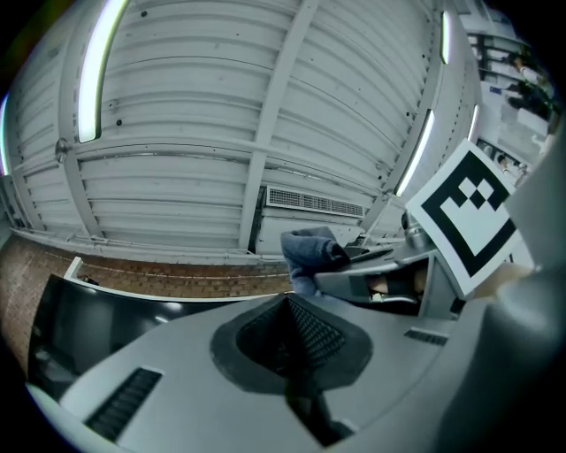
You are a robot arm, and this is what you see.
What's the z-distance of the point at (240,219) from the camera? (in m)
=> 1.33
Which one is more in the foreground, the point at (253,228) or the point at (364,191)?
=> point at (253,228)
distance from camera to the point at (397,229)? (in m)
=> 2.73
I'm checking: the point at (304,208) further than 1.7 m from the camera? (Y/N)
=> N.
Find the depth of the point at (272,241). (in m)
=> 1.31
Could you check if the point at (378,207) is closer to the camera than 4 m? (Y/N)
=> Y.
